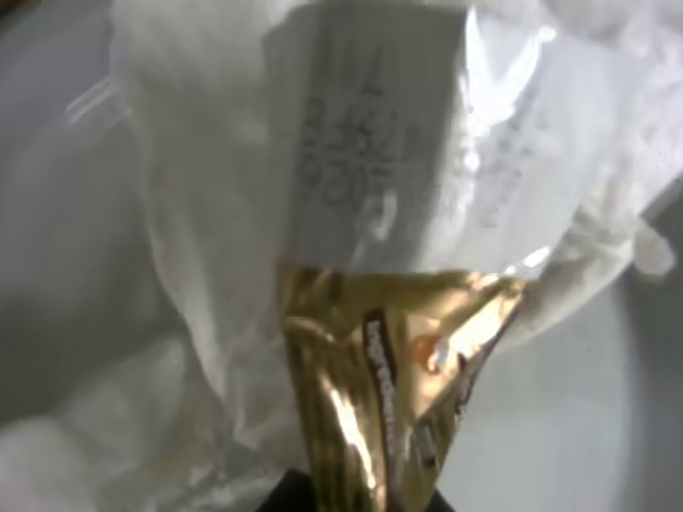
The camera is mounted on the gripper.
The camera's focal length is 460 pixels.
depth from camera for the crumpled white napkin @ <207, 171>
I'd estimate 10.3 centimeters.
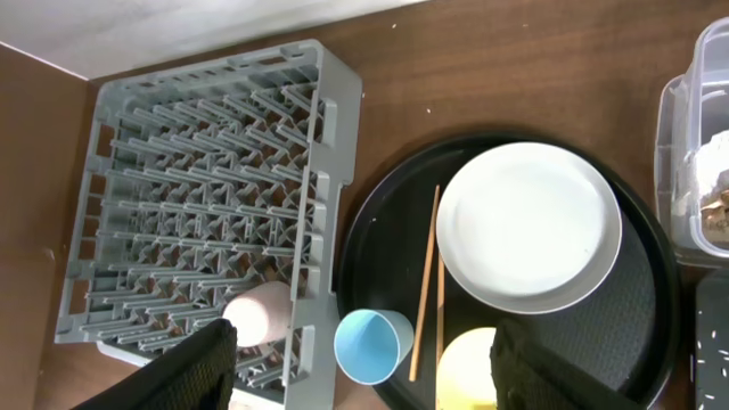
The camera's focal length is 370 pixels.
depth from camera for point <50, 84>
I'd estimate 83.8 centimeters.
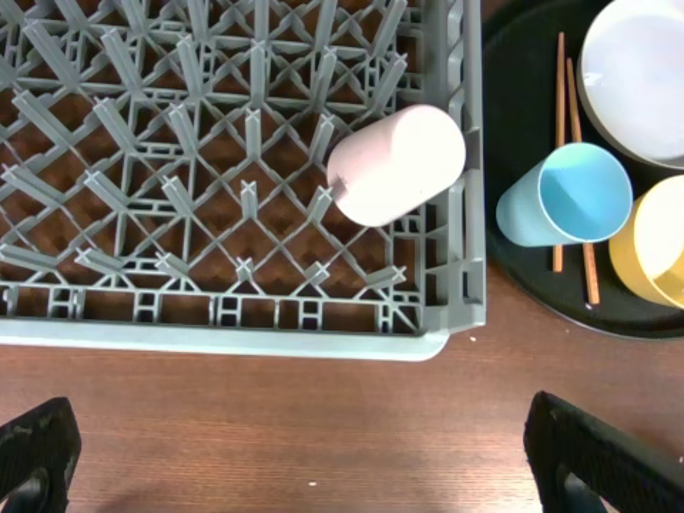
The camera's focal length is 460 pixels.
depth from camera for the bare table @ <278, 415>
I'd estimate 38.2 centimeters.
